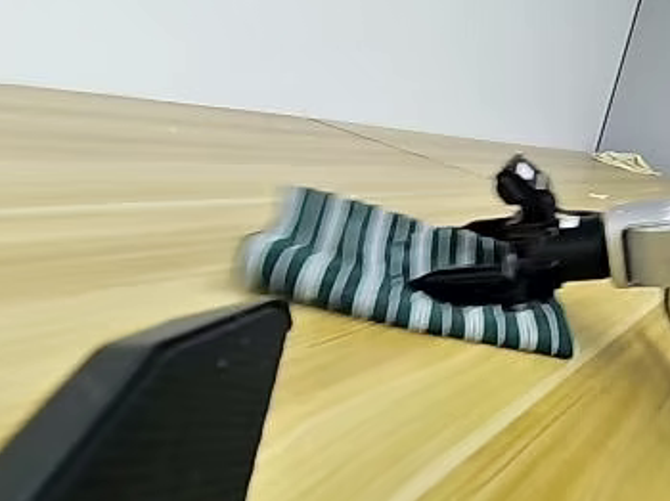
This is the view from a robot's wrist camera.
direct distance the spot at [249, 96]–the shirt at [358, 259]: 56.8 centimeters.
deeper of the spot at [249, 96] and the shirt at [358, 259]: The spot at [249, 96].
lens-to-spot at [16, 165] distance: 48.5 centimeters.
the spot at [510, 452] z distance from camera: 25.0 centimeters.
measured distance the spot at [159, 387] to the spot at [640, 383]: 35.9 centimeters.
